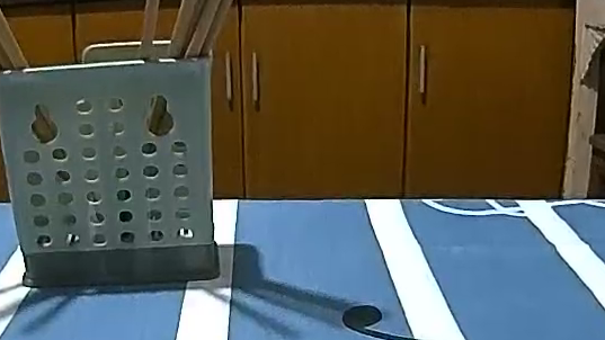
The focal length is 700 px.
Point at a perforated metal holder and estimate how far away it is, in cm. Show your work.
Location: (110, 139)
Edges: (5, 170), (211, 161)
Size in pixels = √((211 − 5)² + (170 − 161)²) = 206 px
Real size ≈ 12.8 cm
Distance from the camera = focal length × real size ÷ size in pixels = 700 × 12.8 ÷ 206 = 43.5 cm
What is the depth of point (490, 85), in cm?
155.9
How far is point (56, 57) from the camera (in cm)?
155.8
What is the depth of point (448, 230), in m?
0.518
